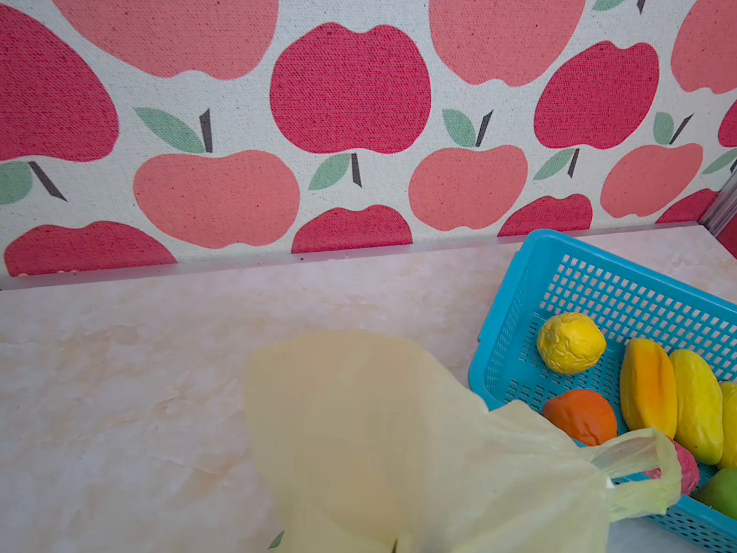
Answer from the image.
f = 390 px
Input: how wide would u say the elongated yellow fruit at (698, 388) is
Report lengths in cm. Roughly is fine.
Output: 5 cm
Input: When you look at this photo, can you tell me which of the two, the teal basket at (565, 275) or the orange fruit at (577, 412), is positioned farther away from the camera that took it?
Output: The teal basket
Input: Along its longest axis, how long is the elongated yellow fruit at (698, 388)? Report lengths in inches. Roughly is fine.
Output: 5 in
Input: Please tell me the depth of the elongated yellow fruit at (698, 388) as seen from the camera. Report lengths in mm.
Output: 436 mm
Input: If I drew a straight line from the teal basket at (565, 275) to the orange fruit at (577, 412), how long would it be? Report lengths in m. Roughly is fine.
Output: 0.19 m
